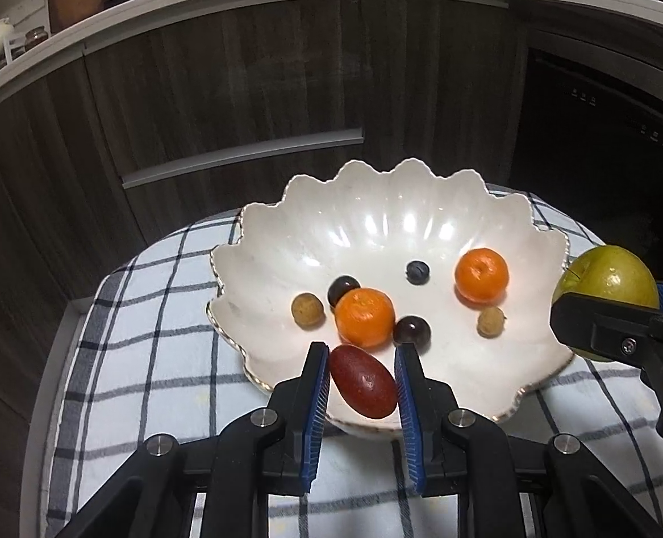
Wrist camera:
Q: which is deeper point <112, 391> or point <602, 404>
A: point <112, 391>
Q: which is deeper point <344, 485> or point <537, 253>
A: point <537, 253>
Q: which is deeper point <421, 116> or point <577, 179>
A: point <421, 116>
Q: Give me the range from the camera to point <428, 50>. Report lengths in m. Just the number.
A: 0.624
